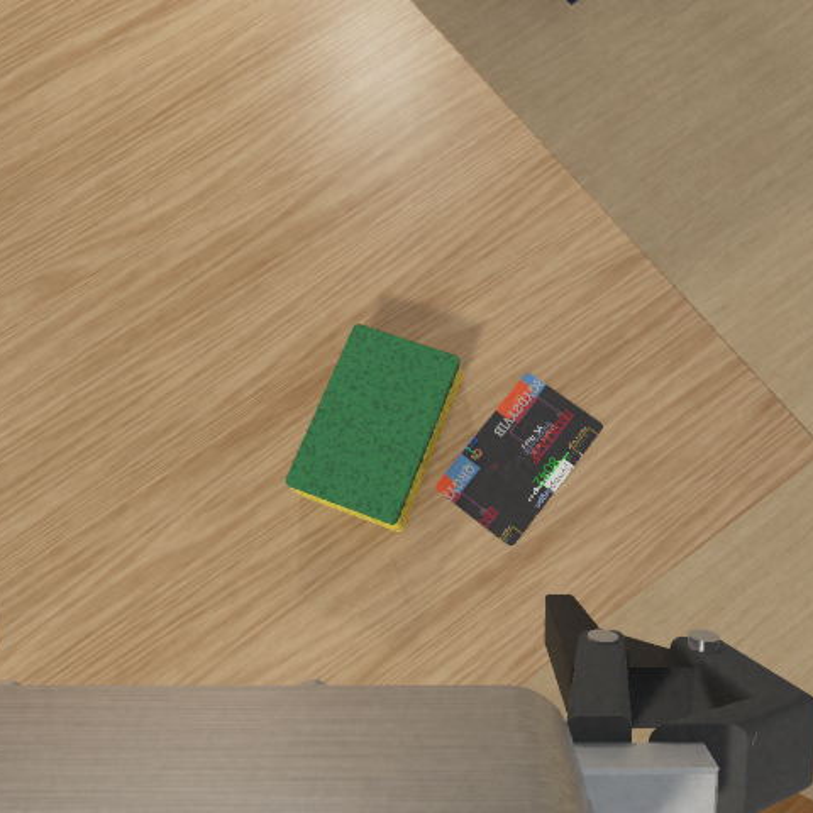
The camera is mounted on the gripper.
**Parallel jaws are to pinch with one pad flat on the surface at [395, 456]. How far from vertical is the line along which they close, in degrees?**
0

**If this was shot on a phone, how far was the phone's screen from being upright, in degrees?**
71

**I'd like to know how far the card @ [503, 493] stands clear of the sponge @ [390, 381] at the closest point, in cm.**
0.8

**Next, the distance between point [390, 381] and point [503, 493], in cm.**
8.7

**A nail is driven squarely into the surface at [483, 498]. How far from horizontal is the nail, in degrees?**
90

